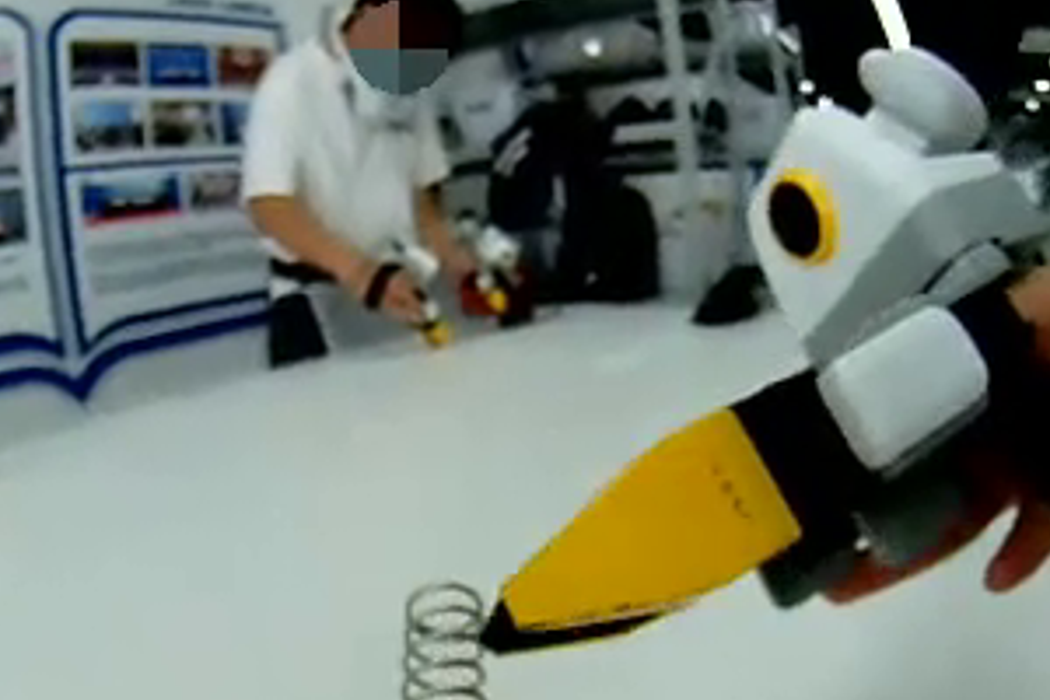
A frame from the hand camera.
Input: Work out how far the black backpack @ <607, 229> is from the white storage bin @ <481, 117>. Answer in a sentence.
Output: The real-world distance between the black backpack @ <607, 229> and the white storage bin @ <481, 117> is approximately 67.8 centimeters.
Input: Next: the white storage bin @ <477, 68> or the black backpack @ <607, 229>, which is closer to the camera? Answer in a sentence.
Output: Between the black backpack @ <607, 229> and the white storage bin @ <477, 68>, the nearer to the camera turns out to be the black backpack.
